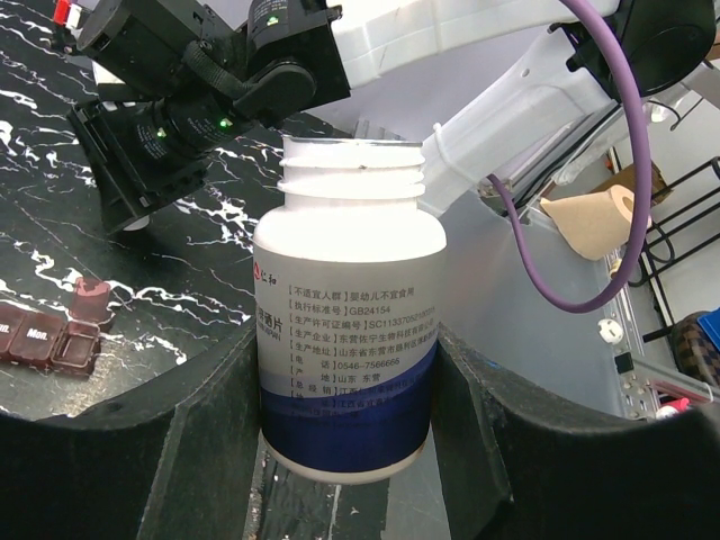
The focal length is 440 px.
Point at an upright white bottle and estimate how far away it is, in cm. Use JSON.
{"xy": [349, 303], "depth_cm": 9.8}
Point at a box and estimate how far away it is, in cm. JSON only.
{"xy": [50, 336], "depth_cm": 36.4}
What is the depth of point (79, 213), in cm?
45.3
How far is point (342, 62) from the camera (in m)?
0.292
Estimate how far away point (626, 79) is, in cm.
29.3
